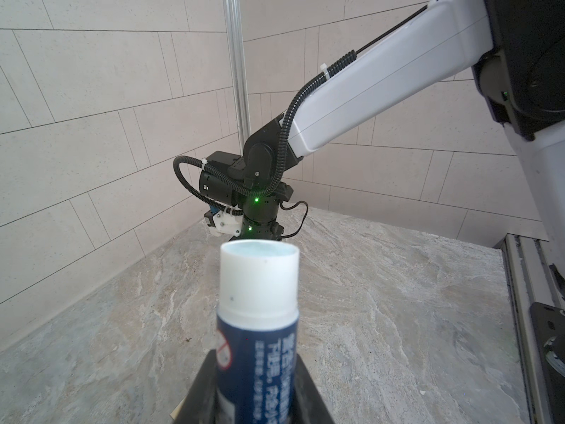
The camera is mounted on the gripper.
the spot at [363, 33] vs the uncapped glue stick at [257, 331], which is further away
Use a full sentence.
From the camera's viewpoint, the farther of the spot at [363, 33] and the uncapped glue stick at [257, 331] is the spot at [363, 33].
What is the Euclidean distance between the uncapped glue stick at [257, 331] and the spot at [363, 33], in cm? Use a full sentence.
A straight line from the uncapped glue stick at [257, 331] to the spot at [363, 33] would be 70 cm long.
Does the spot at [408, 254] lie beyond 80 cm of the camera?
No.
